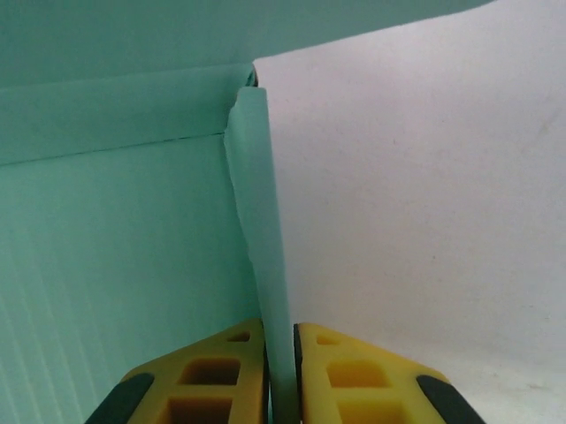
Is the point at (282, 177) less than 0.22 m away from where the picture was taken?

yes

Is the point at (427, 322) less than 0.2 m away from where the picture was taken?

yes

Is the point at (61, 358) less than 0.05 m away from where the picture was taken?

no

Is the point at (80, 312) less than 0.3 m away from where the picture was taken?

yes

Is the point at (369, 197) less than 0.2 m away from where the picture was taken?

yes

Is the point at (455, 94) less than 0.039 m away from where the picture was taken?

no

